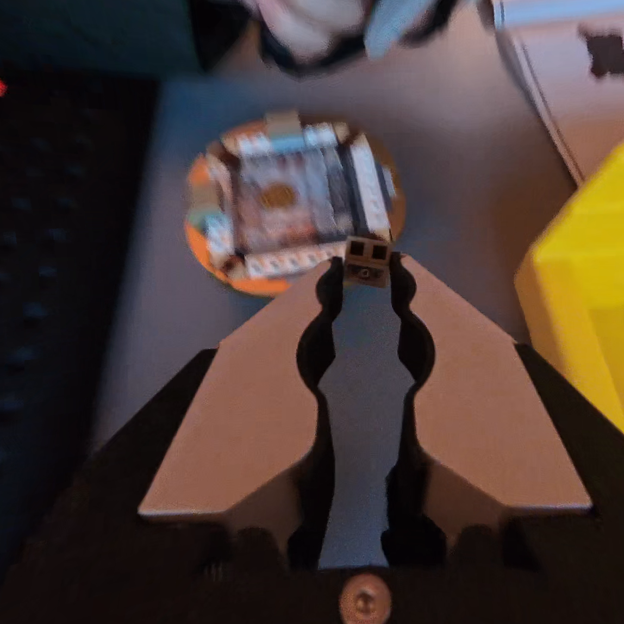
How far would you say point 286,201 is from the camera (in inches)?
8.09

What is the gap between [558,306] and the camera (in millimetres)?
160

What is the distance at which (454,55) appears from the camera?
0.298 metres

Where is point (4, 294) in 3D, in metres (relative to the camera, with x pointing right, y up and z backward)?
(-0.143, 0.009, -0.232)

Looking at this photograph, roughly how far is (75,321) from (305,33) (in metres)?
0.173

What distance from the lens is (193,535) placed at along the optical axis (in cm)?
6.5

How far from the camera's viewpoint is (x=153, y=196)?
274 millimetres

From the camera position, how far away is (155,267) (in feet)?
0.828

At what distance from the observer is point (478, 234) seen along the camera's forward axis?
23.5 centimetres

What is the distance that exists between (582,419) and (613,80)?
305 millimetres

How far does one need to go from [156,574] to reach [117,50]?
313mm

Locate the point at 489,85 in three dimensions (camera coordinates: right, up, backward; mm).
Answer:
(123, 156, -282)

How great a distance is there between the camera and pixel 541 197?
0.785ft

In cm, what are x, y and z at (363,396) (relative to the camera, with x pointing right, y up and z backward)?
(2.6, -4.0, -20.7)

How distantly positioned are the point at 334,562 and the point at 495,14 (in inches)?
14.48

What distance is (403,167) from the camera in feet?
0.858
